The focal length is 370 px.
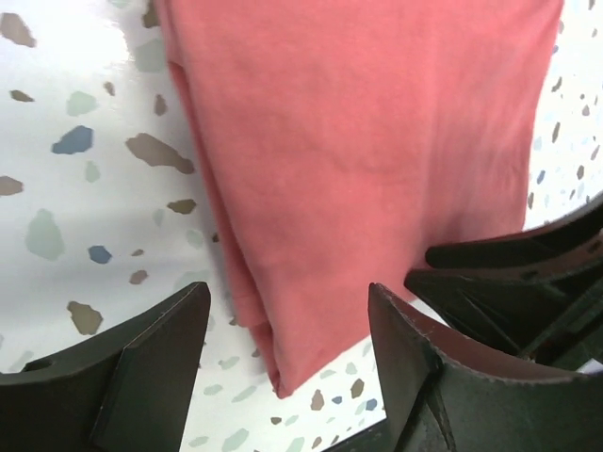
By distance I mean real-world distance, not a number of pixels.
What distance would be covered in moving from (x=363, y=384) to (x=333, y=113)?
0.221m

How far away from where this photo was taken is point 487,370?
65mm

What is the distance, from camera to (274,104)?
6.44 inches

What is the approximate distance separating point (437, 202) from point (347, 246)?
0.290ft

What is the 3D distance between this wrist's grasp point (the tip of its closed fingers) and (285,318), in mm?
55

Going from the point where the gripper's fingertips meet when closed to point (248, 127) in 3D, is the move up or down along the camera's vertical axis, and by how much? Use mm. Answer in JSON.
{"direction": "up", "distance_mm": 69}

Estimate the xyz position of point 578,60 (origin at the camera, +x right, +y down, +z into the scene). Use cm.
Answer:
(26.1, -16.2, 34.9)

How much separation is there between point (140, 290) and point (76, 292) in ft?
0.087

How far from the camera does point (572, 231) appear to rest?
0.222 m

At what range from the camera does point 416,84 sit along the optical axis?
0.210 m

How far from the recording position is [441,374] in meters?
0.072

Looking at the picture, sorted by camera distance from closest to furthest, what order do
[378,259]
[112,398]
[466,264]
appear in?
[112,398] → [378,259] → [466,264]

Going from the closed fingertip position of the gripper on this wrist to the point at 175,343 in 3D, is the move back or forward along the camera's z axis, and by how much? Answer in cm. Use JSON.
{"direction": "back", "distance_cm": 3.9}

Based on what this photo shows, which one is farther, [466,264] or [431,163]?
[466,264]

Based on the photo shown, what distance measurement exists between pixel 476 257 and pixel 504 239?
2.3 centimetres

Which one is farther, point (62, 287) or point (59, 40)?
point (62, 287)

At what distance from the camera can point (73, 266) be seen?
0.515 ft

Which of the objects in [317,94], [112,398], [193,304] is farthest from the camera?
[317,94]

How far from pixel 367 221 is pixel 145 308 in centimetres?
13.0

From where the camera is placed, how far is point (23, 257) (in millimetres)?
146

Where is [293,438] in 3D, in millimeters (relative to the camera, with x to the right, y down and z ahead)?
(-11, 155, 271)

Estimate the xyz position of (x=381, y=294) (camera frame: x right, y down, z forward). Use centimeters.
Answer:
(2.5, 2.3, 12.7)

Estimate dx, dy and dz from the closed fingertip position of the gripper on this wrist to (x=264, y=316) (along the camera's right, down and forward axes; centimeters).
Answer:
(-1.5, 2.3, 5.1)

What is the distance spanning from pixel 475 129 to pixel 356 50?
4.74 inches

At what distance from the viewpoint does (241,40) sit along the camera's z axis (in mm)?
149

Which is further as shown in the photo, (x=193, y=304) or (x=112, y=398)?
(x=193, y=304)

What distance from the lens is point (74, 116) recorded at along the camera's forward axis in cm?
14.2
